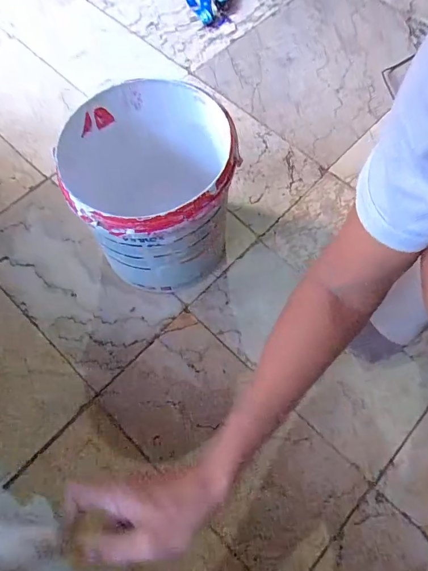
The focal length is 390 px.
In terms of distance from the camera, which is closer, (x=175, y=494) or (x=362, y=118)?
(x=175, y=494)

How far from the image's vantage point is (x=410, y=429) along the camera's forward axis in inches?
18.23

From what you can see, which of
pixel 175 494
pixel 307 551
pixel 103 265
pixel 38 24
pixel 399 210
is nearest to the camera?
pixel 399 210

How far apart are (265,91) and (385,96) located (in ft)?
0.685

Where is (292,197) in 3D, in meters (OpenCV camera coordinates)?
(0.119, -0.133, 0.588)

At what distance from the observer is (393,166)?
230 millimetres

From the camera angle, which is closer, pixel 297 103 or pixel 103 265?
pixel 103 265

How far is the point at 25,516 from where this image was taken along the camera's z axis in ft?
1.393

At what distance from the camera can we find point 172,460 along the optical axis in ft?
1.450

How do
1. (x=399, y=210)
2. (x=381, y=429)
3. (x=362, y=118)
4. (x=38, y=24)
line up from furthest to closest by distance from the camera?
(x=38, y=24) > (x=362, y=118) > (x=381, y=429) > (x=399, y=210)

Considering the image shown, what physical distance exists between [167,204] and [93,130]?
152 millimetres

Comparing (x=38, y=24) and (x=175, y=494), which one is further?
(x=38, y=24)

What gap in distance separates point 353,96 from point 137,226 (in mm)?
514

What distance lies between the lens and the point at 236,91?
66.1cm

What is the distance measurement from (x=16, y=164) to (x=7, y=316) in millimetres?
248

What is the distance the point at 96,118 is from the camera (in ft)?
1.395

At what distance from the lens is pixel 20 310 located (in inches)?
20.40

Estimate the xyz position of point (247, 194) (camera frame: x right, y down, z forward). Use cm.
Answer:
(5.0, -13.6, 58.5)

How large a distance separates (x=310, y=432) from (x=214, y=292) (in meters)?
0.212

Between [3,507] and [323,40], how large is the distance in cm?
87.5

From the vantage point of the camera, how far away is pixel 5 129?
0.631 meters

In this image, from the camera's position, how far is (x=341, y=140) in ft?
2.073

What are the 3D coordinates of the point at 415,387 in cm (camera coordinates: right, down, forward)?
(25.2, 12.8, 48.6)
